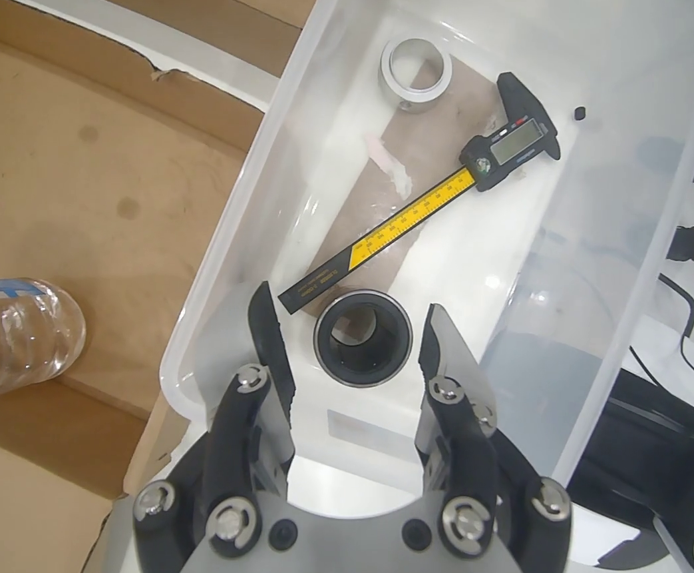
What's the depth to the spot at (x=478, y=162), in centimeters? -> 22.4 centimetres
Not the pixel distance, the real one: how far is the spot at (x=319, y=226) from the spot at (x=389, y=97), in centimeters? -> 10.3 centimetres
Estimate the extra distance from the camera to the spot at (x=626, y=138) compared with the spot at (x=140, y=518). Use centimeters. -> 13.2 centimetres
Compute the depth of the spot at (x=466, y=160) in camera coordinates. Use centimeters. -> 22.5 centimetres
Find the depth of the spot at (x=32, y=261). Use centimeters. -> 21.2 centimetres
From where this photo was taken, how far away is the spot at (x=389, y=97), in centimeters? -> 22.8 centimetres
